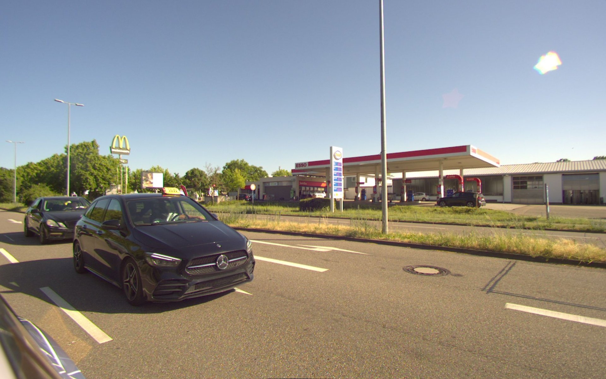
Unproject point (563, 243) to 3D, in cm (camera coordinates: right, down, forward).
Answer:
(594, 121, 706)

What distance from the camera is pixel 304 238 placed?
34.3 feet

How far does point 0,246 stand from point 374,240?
1150cm

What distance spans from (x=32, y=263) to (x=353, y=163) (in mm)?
35083

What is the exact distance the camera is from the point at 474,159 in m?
35.6

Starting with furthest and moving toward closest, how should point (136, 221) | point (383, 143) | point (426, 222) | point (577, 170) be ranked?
1. point (577, 170)
2. point (426, 222)
3. point (383, 143)
4. point (136, 221)

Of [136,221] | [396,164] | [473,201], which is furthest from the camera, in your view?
[396,164]

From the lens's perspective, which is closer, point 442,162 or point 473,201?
point 473,201

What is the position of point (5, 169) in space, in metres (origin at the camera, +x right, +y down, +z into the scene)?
(-52.23, -3.24, 56.16)

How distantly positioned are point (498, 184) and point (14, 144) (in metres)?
77.4

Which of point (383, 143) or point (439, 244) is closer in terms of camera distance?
point (439, 244)

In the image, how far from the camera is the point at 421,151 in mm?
33860

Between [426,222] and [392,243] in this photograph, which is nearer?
[392,243]

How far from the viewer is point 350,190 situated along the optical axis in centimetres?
6685

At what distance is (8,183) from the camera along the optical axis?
5177 centimetres

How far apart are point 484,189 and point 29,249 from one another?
55.7 m

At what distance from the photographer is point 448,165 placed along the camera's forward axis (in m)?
41.4

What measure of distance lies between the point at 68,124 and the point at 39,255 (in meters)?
27.9

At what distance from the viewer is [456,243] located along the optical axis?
8.09 metres

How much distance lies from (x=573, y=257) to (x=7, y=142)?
226 ft

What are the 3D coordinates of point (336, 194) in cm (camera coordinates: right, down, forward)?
(383, 55, 3154)

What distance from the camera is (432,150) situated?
33.1m

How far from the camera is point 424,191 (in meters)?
56.5
